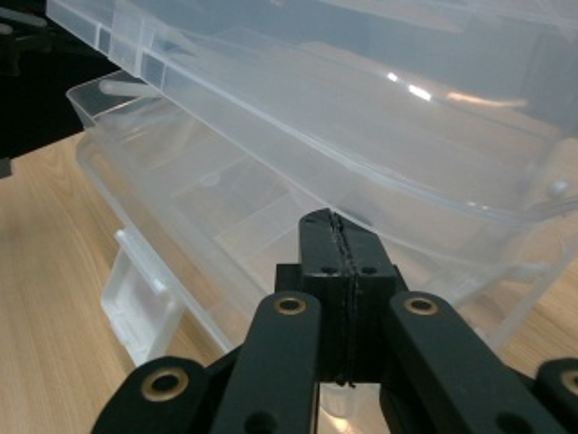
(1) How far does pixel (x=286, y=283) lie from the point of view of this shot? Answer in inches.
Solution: 3.6
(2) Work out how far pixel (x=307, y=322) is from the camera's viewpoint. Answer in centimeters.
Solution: 6.8
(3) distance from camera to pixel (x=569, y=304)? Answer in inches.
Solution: 10.9
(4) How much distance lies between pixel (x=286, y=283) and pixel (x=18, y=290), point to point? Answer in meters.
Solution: 0.349
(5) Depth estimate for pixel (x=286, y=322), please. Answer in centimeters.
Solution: 6.8
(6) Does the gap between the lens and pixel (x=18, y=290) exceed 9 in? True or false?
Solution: true
